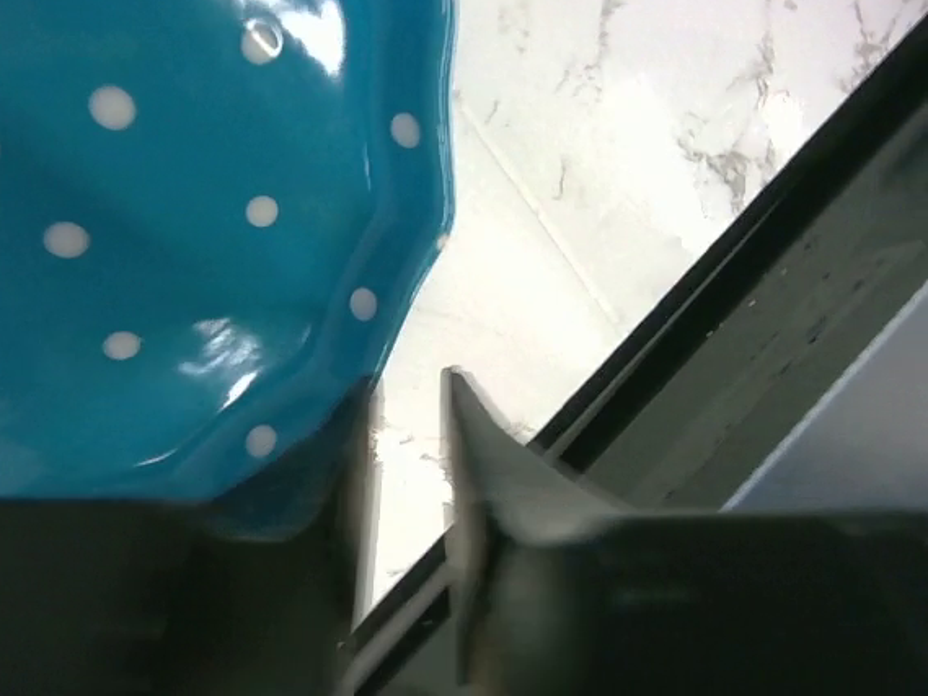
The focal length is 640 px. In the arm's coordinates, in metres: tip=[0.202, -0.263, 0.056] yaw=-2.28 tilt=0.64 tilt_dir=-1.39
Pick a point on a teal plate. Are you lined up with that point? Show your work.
Teal plate: pixel (168, 194)
Spot straight below the gripper: (374, 350)
Gap right in the image ≈ -0.044 m
Gap up in the image ≈ 0.044 m
Image right, in the arm's axes = (cos(yaw), sin(yaw)) = (cos(-2.28), sin(-2.28)) = (-0.651, -0.759)
Image up, in the arm's axes = (-sin(yaw), cos(yaw)) = (0.759, -0.651)
Move = gap right × image right + gap up × image up = -0.044 × (-0.651, -0.759) + 0.044 × (0.759, -0.651) = (0.062, 0.005) m
New position = tip + move = (0.202, -0.263) + (0.062, 0.005) = (0.264, -0.258) m
Length of the move = √(0.062² + 0.005²) = 0.062 m
Lined up (within 0.02 m)? 0.062 ≥ 0.02, so no
